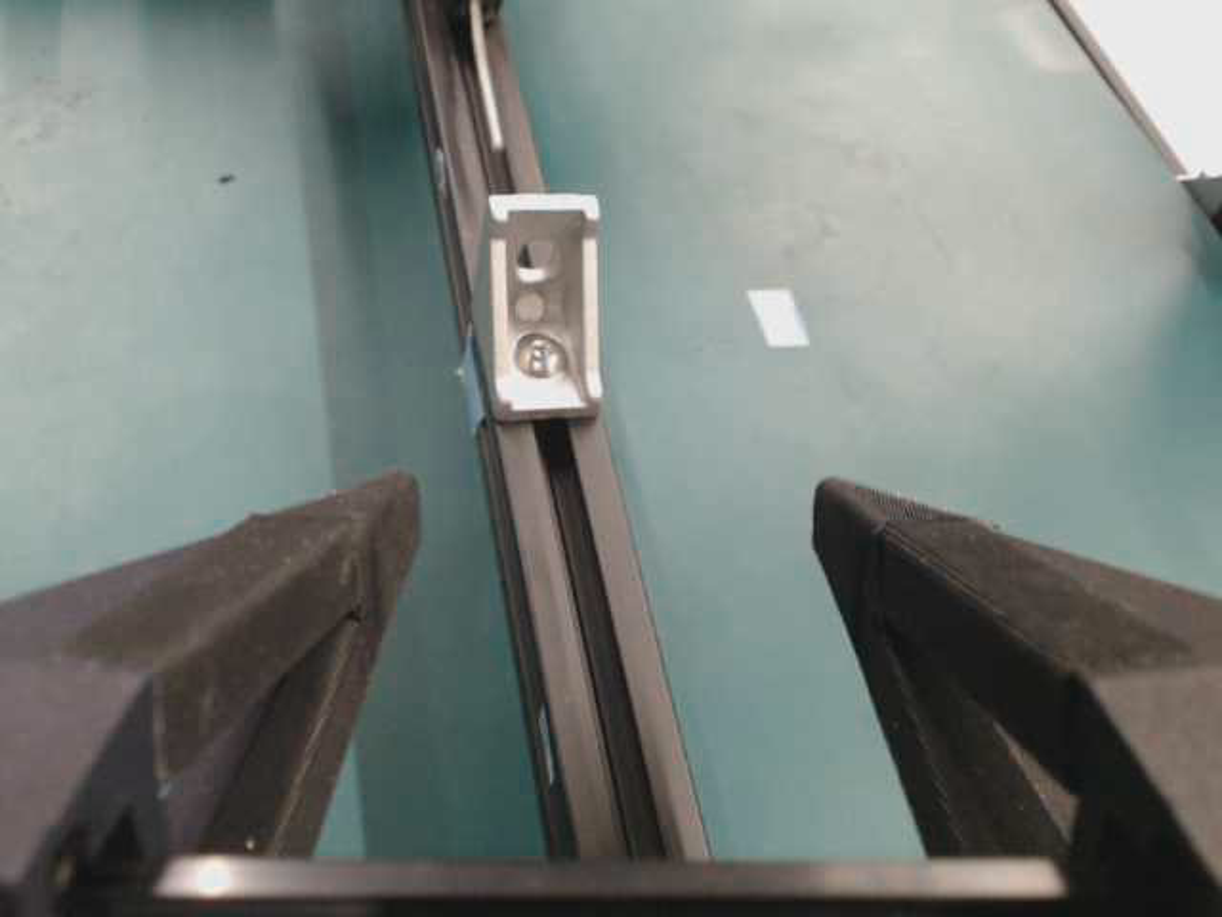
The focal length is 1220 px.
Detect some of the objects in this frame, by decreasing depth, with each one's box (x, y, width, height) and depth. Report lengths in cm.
white paper sticker: [748, 288, 62, 60]; 28.4 cm
silver metal corner bracket: [472, 193, 129, 229]; 21.5 cm
black aluminum extrusion rail: [407, 0, 301, 860]; 17.8 cm

